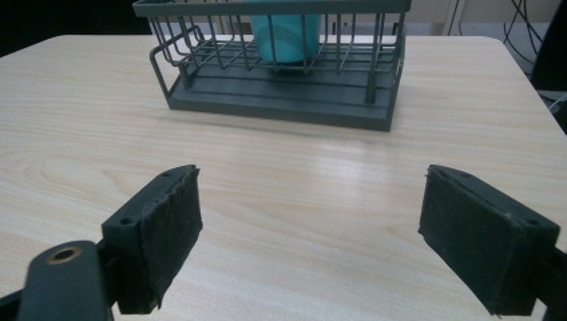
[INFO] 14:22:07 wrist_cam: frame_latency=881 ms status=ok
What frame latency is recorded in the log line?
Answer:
The recorded frame latency is 881 ms.
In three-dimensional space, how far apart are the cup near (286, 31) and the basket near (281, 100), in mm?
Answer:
61 millimetres
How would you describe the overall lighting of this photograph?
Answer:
The scene is lit by soft, somewhat dim light, with a faint sheen on the surface in the middle.
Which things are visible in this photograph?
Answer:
The photograph shows a dark grey rack holding a teal cup-like object, a light wood-grain table, black gripper fingers and some cables in the background.
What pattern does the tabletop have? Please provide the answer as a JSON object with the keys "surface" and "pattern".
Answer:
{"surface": "tabletop", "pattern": "wood grain"}
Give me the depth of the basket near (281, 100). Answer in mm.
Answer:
275 millimetres
